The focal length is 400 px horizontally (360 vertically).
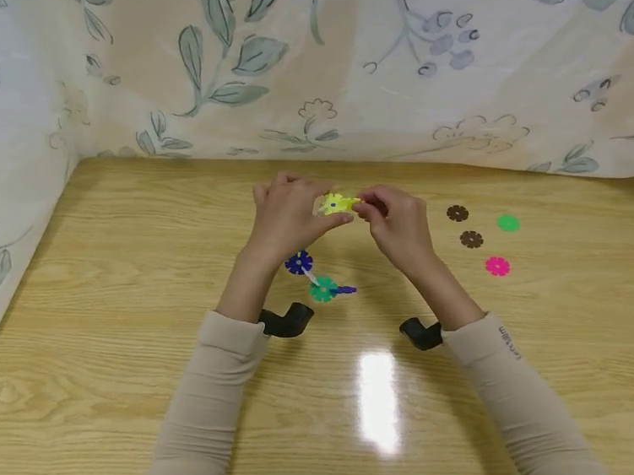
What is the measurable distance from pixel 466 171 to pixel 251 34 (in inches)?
16.04

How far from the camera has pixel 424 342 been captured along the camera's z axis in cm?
42.4

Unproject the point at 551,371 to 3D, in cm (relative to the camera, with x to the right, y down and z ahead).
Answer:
(28.2, 17.9, 46.3)

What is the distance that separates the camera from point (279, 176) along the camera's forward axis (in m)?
0.449

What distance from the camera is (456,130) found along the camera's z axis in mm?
523

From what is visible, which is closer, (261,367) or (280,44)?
(280,44)

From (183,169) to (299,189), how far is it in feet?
1.193

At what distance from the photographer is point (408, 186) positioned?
646 millimetres

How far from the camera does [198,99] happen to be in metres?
0.529

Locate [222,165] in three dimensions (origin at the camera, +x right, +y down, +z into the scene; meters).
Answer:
(-0.161, -0.137, 0.691)

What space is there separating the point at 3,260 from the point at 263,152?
377 mm

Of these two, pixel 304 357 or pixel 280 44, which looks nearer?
pixel 280 44

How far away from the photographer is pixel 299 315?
0.417m

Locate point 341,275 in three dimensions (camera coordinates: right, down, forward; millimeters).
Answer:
(35, 60, 555)

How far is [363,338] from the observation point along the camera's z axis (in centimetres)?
50.3

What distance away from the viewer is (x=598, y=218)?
0.590m

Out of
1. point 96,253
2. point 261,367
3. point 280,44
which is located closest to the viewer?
point 280,44

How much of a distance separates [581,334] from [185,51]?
0.618 metres

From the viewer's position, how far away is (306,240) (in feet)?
1.338

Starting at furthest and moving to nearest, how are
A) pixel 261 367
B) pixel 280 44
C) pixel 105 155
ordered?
pixel 105 155, pixel 261 367, pixel 280 44

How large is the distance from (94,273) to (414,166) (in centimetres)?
52.1

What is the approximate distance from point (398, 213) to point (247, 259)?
0.524 feet

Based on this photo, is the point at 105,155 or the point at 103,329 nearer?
the point at 103,329
